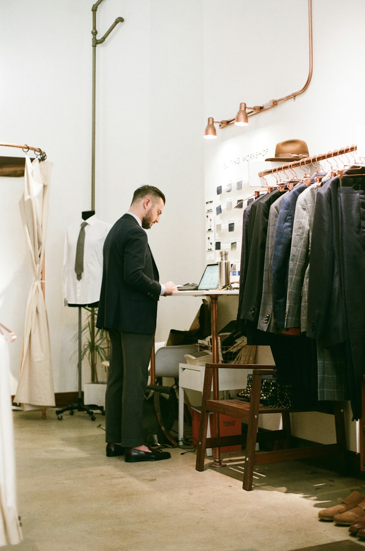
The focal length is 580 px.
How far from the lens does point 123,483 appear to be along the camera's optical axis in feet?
9.92

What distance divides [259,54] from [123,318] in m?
2.19

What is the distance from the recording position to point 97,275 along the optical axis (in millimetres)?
5055

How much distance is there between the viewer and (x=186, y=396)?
4.25m

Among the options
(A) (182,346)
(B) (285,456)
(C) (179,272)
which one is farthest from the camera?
(C) (179,272)

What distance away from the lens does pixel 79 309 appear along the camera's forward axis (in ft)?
16.9

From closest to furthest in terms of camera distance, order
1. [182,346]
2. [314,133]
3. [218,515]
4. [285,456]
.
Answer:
[218,515], [285,456], [314,133], [182,346]

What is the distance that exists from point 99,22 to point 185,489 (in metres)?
4.92

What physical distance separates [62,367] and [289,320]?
135 inches

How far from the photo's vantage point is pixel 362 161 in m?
3.08

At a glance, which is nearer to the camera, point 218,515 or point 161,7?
point 218,515

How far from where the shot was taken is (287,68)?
390 centimetres

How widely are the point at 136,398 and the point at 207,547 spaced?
4.57 ft

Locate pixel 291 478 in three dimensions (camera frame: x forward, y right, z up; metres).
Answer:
(3.11, 0.59, -1.09)

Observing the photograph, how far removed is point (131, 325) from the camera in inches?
136

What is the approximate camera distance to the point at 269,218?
119 inches

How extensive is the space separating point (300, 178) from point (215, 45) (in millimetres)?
1803

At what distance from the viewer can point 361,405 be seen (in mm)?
2494

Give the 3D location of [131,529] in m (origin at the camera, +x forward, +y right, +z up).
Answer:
(2.36, -0.21, -1.04)

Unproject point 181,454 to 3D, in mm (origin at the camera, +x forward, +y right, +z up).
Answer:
(3678, -8, -1133)

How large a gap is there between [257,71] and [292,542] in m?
3.21

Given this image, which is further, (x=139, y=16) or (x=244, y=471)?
(x=139, y=16)

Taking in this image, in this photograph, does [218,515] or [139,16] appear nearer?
[218,515]
